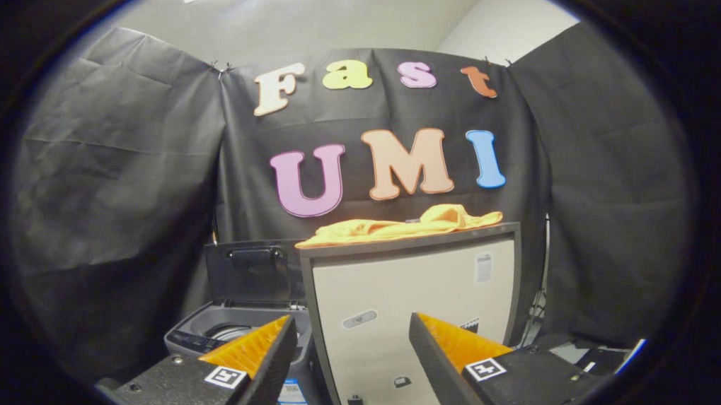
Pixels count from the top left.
Tell me the distance between the crumpled yellow-orange garment at x=402, y=225 and pixel x=432, y=143.
A) 621 mm B) 399 mm C) 257 mm
A
Guess how far the crumpled yellow-orange garment at x=402, y=225 is from the lens.
A) 376 mm B) 221 mm
A
Any idea how far the grey top-loading washing machine at x=218, y=335 is from the white cabinet-like appliance at x=391, y=304?
A) 540 mm B) 1031 mm
A
Say how far pixel x=347, y=341 is from pixel x=487, y=101.
A) 1227 mm B) 660 mm C) 190 mm D) 354 mm
A
Which is further into the scene, the white cabinet-like appliance at x=391, y=304 or pixel x=473, y=127?
A) the white cabinet-like appliance at x=391, y=304 B) pixel x=473, y=127
B
Pixel x=215, y=191 and pixel x=178, y=128: distance?
A) 147 mm B) 342 mm C) 224 mm
B
Estimate, in the real 3D scene, the distance from pixel x=436, y=80 to pixel x=473, y=127.
A) 659 mm B) 332 mm C) 1307 mm D) 2593 mm
B
Next: the grey top-loading washing machine at x=218, y=335 or pixel x=215, y=191, which is closer to the camera?
A) the grey top-loading washing machine at x=218, y=335 B) pixel x=215, y=191
A
